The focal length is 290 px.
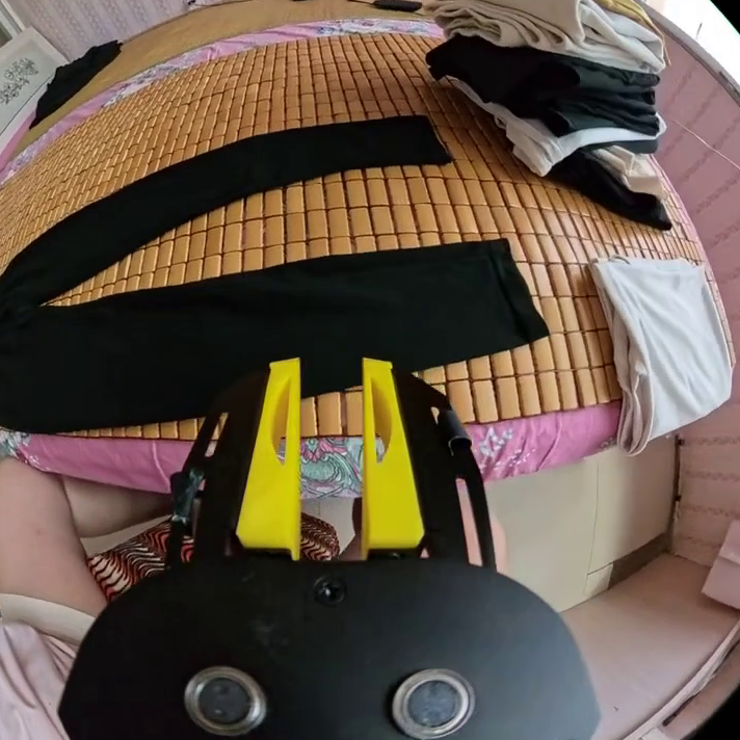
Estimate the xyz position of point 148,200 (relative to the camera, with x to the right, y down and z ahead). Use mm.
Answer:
(-309, -244, 295)

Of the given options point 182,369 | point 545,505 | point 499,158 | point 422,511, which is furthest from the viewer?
point 545,505

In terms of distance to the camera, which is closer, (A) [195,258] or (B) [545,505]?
(A) [195,258]

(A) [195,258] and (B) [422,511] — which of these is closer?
(B) [422,511]

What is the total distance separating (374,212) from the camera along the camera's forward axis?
30.0cm

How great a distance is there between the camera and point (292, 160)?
30.9 cm

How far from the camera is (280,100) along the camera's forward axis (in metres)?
0.344

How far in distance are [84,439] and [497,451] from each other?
1.567ft

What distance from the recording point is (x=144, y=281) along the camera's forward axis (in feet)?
0.929

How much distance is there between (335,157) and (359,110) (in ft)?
0.424

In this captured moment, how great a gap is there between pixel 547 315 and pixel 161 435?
433 mm

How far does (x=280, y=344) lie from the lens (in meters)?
0.272

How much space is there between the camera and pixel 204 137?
12.96 inches

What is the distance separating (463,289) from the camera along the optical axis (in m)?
0.286

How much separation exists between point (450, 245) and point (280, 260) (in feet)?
0.604

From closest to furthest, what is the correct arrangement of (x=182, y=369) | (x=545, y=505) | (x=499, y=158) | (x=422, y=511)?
(x=422, y=511), (x=182, y=369), (x=499, y=158), (x=545, y=505)

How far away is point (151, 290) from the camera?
0.912ft

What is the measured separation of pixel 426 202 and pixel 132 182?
1.527 feet

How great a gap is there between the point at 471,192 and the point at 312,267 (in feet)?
0.711

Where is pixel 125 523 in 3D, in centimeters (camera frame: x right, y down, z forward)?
(-54.1, 35.7, 45.9)

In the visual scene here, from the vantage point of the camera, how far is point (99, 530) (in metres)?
0.393

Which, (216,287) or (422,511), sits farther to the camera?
(216,287)

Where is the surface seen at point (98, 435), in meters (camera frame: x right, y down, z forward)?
(-0.324, 0.084, 0.251)
